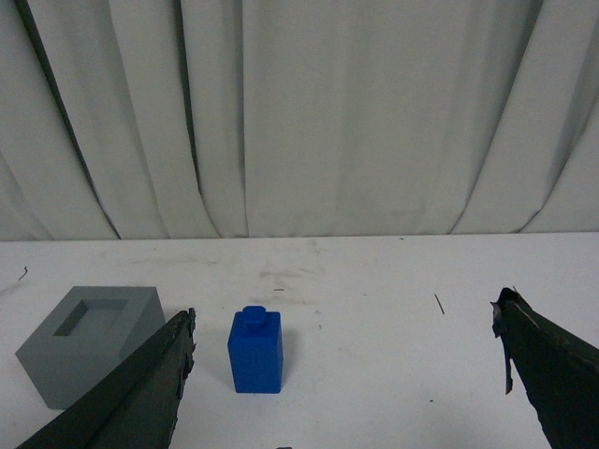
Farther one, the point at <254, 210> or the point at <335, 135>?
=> The point at <254, 210>
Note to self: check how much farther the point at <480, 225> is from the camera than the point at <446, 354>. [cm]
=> About 19.8 centimeters
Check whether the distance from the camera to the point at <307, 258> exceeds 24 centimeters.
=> Yes
